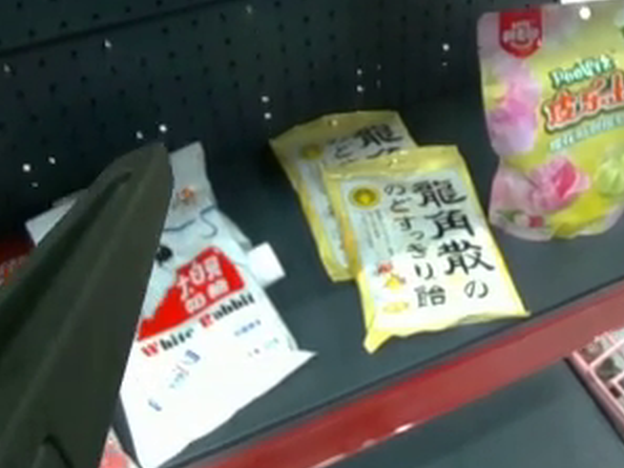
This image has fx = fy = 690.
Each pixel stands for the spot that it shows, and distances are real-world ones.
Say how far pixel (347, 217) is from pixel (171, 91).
A straight line from pixel (347, 217) to pixel (171, 91) would be 194 mm long.
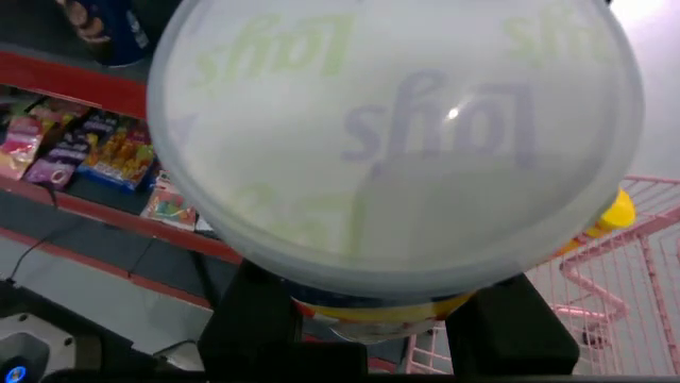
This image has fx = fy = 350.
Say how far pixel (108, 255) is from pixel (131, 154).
A straight line from pixel (108, 255) to pixel (131, 154) would be 514 mm long.
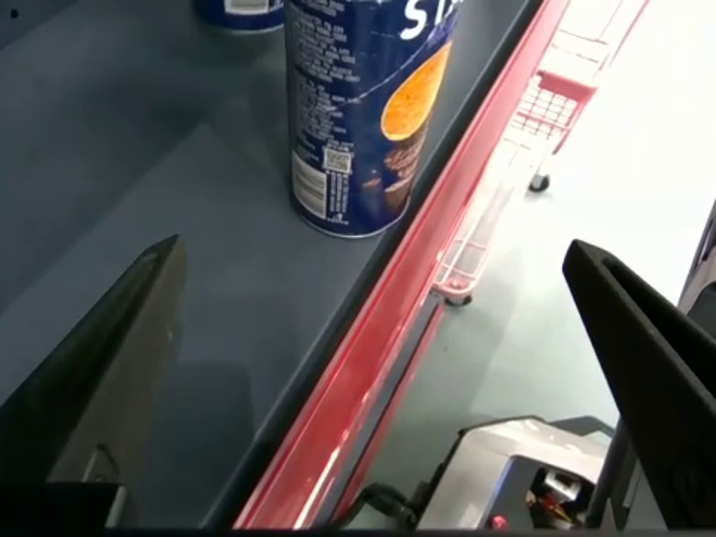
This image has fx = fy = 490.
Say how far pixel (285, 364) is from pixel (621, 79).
A straight line from pixel (285, 364) to pixel (621, 79) would be 2112 mm long.
